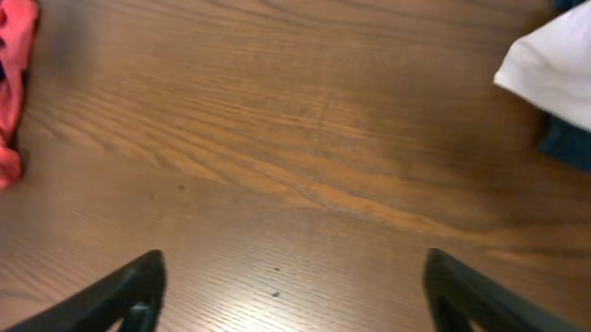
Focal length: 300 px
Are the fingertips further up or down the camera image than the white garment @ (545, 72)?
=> down
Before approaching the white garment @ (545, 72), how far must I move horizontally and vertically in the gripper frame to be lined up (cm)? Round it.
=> right 20 cm, up 4 cm
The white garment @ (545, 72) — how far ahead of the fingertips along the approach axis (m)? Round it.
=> 0.17 m
